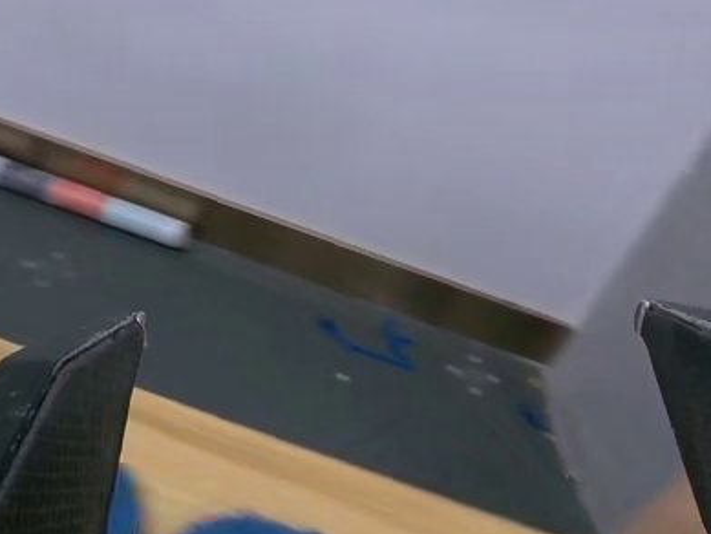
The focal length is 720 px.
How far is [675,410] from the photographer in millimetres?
99

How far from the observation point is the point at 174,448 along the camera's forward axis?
0.262 m

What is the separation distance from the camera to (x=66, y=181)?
118.8cm

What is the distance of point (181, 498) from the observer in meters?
0.249

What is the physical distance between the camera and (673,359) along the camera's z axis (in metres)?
0.099

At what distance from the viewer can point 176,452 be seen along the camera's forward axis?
0.261 m

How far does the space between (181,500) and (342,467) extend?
0.063 m

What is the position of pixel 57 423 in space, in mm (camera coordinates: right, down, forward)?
(-31, 16, 72)

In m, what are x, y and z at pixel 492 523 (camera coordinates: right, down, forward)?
(0.053, 0.099, 0.278)

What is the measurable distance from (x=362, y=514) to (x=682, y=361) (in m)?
0.190

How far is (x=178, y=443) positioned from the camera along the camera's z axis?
264mm

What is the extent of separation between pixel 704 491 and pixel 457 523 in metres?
0.195

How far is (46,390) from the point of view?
0.237 ft

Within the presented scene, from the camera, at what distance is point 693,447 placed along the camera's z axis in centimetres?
9.4

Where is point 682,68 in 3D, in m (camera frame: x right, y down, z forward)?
(0.397, -0.241, 0.868)
